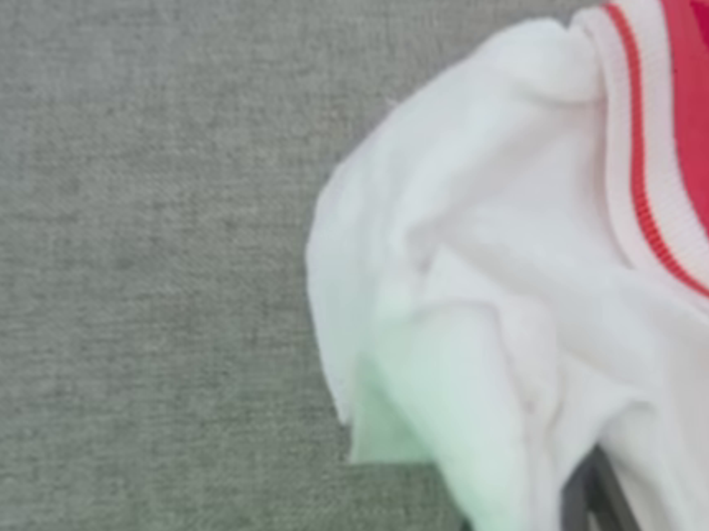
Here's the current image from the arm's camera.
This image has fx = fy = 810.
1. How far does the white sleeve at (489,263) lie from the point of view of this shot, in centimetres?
11.0 cm
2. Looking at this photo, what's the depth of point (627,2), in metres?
0.128 m
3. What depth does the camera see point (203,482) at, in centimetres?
12.2 cm
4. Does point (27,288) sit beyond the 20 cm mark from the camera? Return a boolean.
false
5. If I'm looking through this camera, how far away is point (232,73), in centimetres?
15.0 cm
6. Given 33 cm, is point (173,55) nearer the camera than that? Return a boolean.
true
